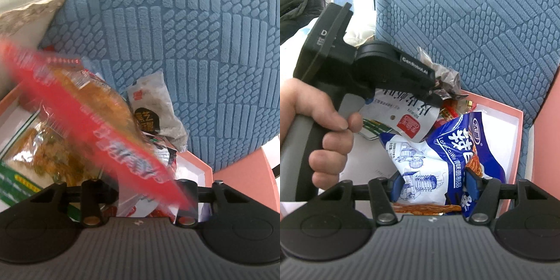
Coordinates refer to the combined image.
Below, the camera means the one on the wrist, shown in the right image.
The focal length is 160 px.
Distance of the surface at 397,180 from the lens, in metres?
0.104

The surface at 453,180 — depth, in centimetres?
11.4

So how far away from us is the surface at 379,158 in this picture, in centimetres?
28.5

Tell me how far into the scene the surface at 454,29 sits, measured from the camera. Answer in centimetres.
24.7

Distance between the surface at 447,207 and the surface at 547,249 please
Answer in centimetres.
8.7

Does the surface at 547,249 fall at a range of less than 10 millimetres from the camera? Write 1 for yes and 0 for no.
0

